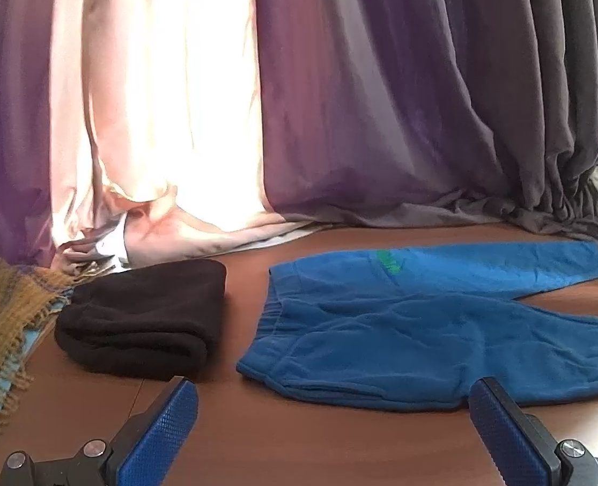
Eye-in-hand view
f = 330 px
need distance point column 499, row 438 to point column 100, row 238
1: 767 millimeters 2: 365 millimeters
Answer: 1: 767 millimeters
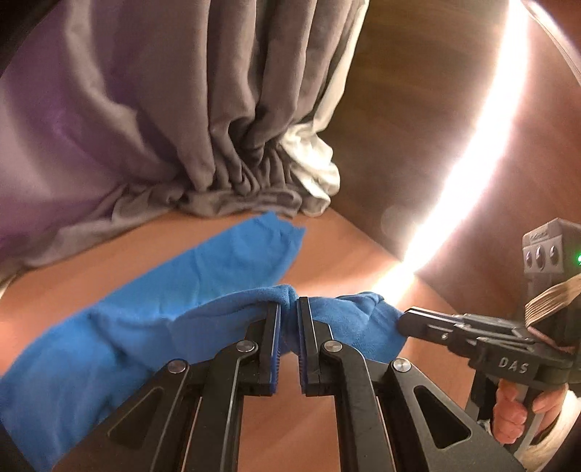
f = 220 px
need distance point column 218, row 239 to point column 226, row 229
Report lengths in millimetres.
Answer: 26 millimeters
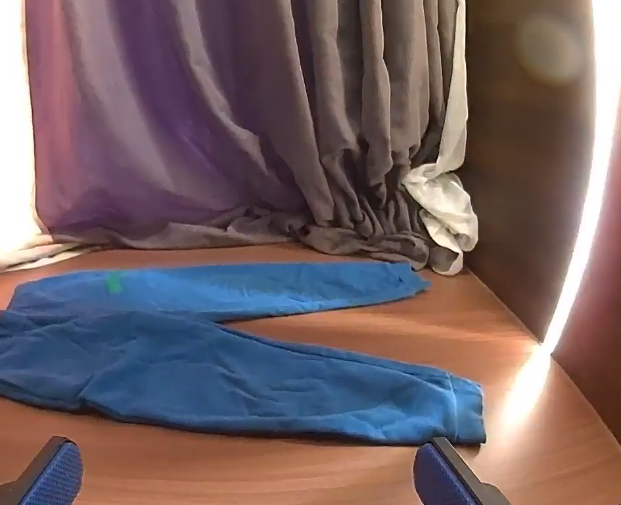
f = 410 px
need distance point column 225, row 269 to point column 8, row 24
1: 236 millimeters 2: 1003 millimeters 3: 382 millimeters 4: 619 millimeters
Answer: 4: 619 millimeters
